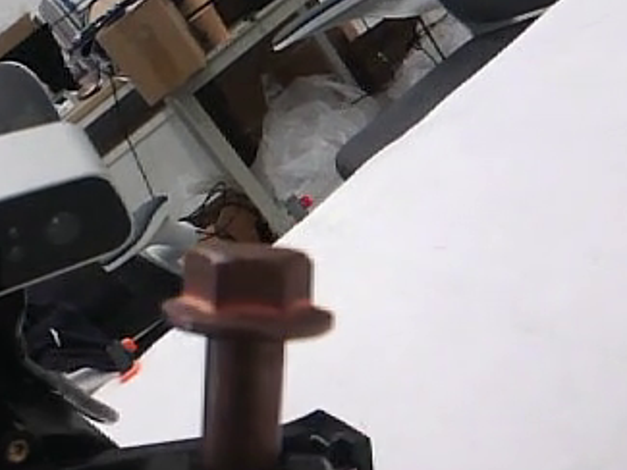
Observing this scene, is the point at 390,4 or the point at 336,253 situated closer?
the point at 336,253

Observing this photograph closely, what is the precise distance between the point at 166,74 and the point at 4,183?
200.1 cm

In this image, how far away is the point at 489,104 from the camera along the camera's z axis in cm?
63.9

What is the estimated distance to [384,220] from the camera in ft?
1.931

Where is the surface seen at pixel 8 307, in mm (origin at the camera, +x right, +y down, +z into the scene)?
(-60, 14, 183)

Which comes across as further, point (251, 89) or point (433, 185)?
point (251, 89)

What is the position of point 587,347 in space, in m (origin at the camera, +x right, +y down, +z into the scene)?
(0.103, 0.043, 0.367)

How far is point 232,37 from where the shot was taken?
2187 mm

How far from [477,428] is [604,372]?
5.1cm

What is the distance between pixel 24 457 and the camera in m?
0.172

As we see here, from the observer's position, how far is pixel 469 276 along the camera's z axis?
468 millimetres

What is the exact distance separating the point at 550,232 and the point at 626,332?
0.334 feet

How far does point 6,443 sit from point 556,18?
1.977ft

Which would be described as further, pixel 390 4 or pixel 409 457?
pixel 390 4

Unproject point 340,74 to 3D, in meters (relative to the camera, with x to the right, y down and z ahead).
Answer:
(0.074, -0.449, 2.674)

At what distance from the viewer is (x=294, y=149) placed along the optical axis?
8.105ft

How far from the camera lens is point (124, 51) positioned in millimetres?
2074

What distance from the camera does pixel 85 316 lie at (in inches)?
57.50

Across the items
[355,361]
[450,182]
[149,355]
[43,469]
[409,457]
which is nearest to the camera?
[43,469]

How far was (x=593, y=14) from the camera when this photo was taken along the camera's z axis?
0.658 metres

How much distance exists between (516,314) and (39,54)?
290.0 centimetres

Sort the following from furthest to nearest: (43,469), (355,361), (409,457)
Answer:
(355,361) → (409,457) → (43,469)

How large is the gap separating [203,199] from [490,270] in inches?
86.54
